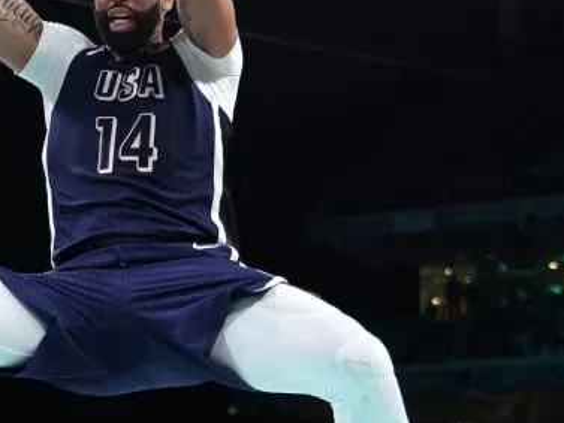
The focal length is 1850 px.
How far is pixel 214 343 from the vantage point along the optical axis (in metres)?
5.03

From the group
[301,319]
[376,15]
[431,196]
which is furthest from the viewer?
[431,196]

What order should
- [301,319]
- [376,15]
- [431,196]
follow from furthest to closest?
[431,196] > [376,15] > [301,319]

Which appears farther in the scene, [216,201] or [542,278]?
[542,278]

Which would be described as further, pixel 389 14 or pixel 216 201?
pixel 389 14

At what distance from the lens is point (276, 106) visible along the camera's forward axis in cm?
2602

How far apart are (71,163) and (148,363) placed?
25.7 inches

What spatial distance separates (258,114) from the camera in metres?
26.0

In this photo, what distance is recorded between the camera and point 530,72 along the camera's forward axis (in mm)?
29263

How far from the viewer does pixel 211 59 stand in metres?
5.43

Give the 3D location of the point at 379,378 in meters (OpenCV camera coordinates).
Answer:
(0.26, 0.44, 4.93)

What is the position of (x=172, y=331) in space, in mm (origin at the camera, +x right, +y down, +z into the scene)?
(-294, 322, 4977)

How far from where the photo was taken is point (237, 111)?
983 inches

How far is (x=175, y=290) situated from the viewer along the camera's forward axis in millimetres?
5044

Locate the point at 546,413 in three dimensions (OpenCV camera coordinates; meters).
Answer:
(4.15, 3.17, 29.56)

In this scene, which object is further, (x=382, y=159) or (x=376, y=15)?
(x=382, y=159)

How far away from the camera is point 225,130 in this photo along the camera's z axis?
18.1ft

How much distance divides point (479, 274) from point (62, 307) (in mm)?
23993

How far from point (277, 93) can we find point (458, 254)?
16.4 feet

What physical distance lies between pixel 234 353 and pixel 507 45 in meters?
23.9

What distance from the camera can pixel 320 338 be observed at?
489 centimetres

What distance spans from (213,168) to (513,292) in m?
23.1

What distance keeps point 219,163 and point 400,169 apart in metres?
24.3
